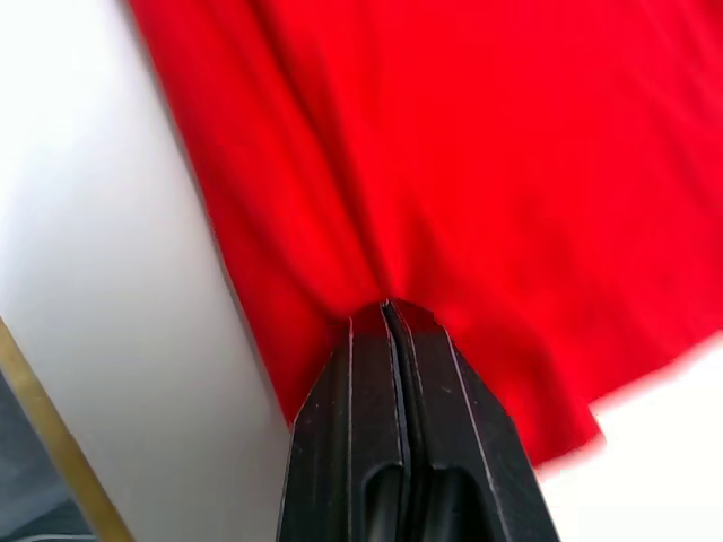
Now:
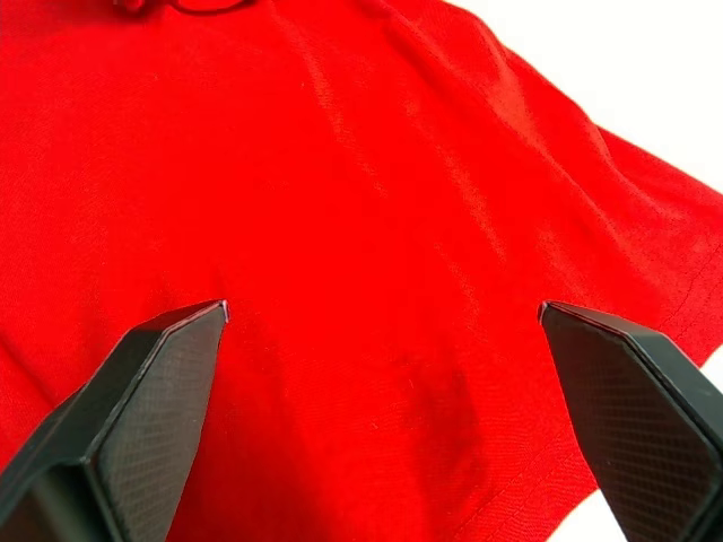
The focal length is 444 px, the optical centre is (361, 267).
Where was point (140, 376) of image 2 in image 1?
on the gripper
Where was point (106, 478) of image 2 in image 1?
on the gripper
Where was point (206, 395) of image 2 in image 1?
on the gripper
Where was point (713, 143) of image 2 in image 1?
out of view
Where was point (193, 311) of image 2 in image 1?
on the gripper
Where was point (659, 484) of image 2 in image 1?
on the gripper
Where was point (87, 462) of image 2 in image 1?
on the gripper
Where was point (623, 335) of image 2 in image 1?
on the gripper
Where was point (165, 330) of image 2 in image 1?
on the gripper
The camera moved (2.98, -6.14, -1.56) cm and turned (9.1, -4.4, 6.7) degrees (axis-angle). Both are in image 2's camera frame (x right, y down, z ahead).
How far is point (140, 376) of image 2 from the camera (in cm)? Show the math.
In image 1: it moves with the camera, so can't triangulate
Depth by eye ≈ 6.3 cm
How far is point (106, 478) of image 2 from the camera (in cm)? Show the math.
In image 1: it moves with the camera, so can't triangulate
Depth by eye ≈ 5.6 cm
